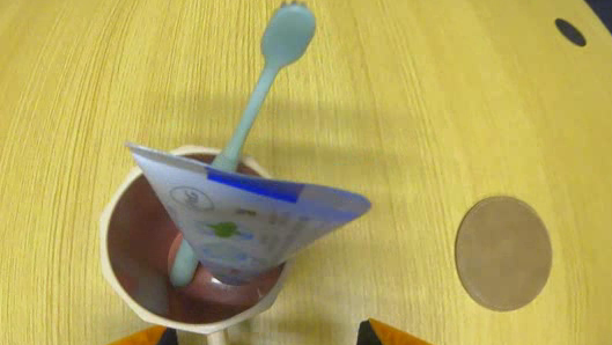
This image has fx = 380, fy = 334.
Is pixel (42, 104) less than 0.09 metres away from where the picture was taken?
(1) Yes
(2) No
2
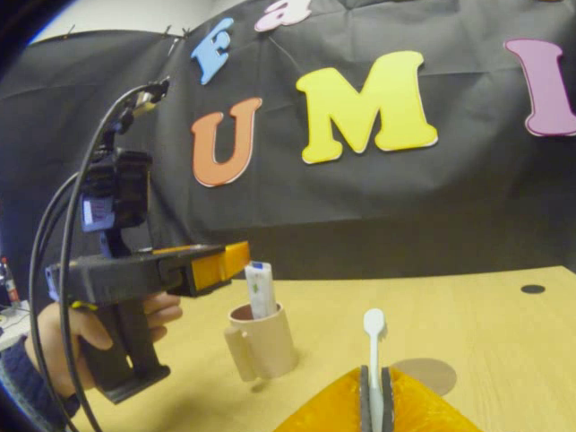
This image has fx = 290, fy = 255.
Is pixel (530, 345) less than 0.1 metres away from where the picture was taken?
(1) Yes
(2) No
2
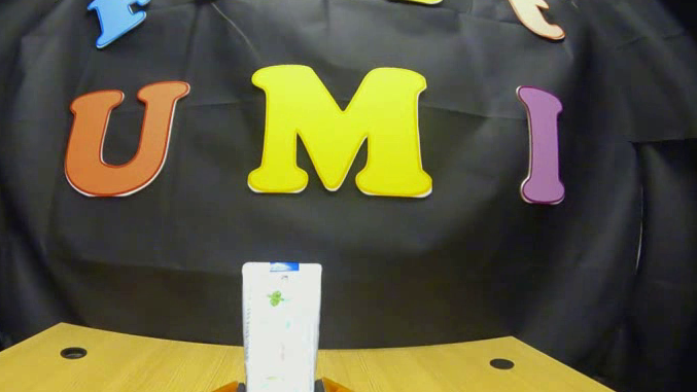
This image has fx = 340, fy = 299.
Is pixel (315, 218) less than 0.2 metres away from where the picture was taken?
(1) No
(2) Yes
1
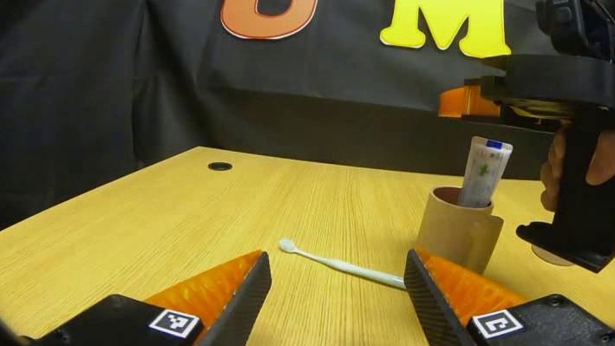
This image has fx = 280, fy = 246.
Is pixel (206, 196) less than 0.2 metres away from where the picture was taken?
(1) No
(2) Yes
1
